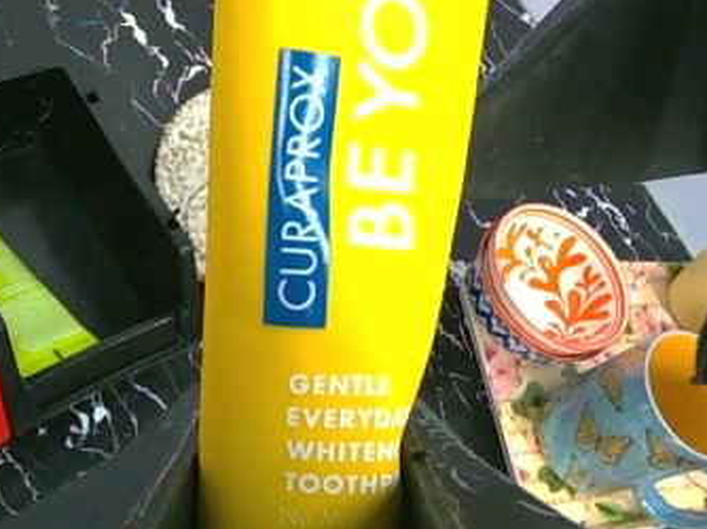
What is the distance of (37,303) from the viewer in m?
0.433

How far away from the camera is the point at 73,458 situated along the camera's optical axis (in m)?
0.448

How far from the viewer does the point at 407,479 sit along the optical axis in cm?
10.4

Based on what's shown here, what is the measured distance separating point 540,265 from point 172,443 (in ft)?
1.797

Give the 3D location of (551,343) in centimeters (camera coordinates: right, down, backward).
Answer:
(13.1, 5.3, -55.6)

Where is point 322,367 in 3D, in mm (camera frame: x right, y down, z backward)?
(-4, 12, -99)

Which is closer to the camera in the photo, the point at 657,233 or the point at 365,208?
the point at 365,208

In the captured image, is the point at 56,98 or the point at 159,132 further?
the point at 159,132

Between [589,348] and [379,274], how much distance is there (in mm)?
496

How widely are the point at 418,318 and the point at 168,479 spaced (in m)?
0.036

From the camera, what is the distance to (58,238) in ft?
1.639

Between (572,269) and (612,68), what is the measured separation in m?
0.488

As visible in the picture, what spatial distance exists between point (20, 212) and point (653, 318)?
19.97 inches

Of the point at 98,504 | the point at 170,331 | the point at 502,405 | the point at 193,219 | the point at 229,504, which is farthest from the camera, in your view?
the point at 502,405

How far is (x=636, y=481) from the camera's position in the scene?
547mm

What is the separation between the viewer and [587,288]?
0.623 m

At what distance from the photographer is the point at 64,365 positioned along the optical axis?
0.422 metres

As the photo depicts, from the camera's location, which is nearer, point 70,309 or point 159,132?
point 70,309

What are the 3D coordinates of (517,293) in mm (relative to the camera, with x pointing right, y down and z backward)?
(121, 22, -619)

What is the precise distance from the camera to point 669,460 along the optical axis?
51.1 centimetres

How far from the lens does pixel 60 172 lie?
51.8cm

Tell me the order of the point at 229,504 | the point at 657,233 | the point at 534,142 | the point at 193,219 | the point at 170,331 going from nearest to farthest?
1. the point at 229,504
2. the point at 534,142
3. the point at 170,331
4. the point at 193,219
5. the point at 657,233

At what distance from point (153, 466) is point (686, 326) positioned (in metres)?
0.681
